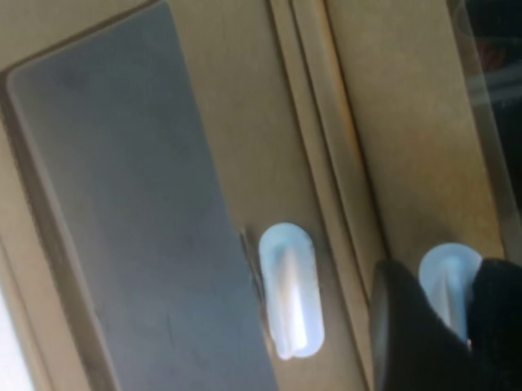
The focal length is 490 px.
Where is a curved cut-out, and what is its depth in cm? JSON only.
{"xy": [287, 257], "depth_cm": 13.1}
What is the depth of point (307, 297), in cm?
13.2
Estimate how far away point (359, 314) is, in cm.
12.9
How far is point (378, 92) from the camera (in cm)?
11.8
